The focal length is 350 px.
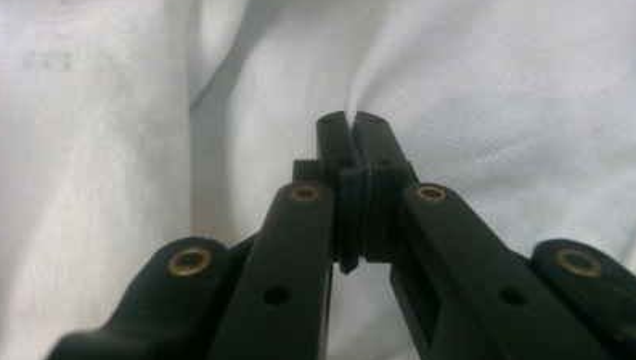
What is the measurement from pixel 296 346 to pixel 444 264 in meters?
0.03

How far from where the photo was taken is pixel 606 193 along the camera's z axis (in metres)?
0.14

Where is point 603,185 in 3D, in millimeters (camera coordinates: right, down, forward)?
(117, 2, 139)

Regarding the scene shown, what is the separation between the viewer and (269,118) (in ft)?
0.49

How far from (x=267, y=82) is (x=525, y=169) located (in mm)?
114

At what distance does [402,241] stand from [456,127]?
8.0 centimetres

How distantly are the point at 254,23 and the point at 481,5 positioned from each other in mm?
95

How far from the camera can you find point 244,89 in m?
0.15

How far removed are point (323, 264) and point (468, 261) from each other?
2.5 cm

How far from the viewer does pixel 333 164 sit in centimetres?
8.9

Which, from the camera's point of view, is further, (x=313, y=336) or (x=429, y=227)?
(x=429, y=227)

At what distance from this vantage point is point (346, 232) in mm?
92

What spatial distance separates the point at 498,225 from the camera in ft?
0.46

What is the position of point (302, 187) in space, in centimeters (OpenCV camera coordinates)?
(-0.4, 0.2, 8.3)

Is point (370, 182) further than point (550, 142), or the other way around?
point (550, 142)

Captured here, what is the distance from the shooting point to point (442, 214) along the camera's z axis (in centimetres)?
7.4

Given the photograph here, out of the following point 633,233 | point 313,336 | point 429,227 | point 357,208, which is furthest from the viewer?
point 633,233

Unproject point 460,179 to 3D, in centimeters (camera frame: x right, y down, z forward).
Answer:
(5.9, 0.0, 14.3)

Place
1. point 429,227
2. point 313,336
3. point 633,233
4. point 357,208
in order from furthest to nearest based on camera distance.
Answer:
point 633,233
point 357,208
point 429,227
point 313,336

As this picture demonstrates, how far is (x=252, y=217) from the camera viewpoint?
0.14 meters

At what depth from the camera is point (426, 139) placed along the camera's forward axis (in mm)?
144

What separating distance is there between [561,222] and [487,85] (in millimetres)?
63

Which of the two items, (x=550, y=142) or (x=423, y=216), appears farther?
(x=550, y=142)
